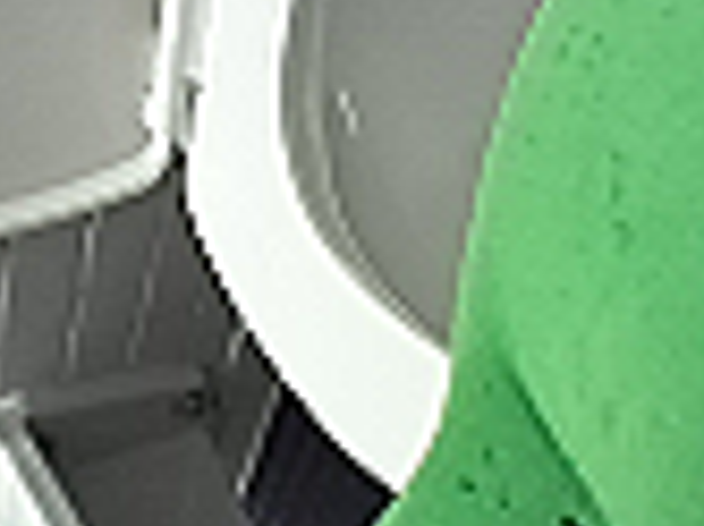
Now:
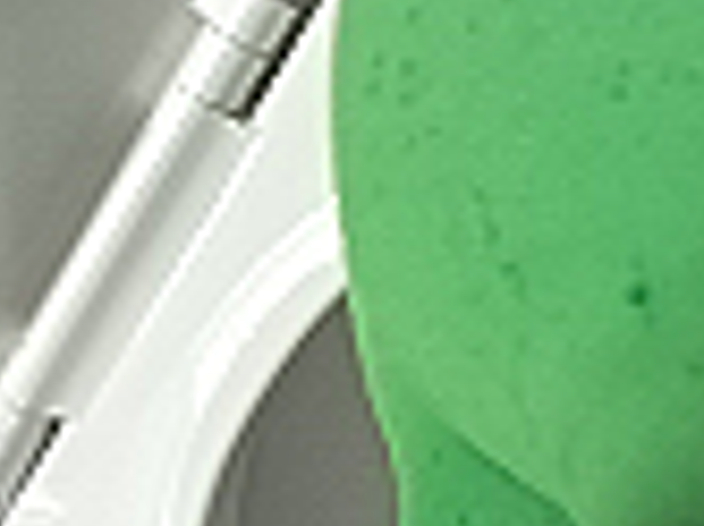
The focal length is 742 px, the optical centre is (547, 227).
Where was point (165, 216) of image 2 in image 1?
out of view
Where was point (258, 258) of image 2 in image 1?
out of view
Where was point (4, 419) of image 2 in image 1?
[165, 87]
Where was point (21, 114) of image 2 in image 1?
out of view
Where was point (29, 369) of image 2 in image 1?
[167, 49]
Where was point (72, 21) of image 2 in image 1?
out of view
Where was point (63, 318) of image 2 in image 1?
[174, 10]
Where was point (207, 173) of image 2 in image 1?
out of view
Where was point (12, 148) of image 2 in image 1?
out of view
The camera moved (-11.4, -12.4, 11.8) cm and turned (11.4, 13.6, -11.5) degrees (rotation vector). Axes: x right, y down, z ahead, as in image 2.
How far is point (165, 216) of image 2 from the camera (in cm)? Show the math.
In image 1: out of view, so can't triangulate
Estimated depth: about 25.6 cm
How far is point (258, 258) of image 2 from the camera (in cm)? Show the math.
In image 1: out of view, so can't triangulate
Estimated depth: about 25.3 cm
